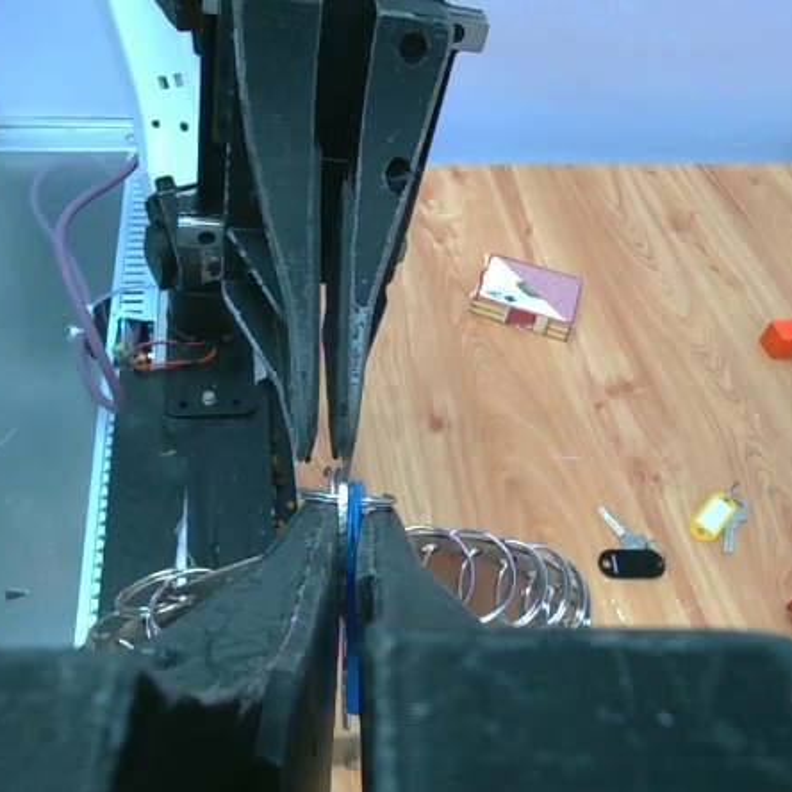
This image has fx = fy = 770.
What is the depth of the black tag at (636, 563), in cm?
56.5
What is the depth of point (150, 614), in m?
0.467
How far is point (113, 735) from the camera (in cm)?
3.4
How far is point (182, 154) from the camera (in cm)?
50.9
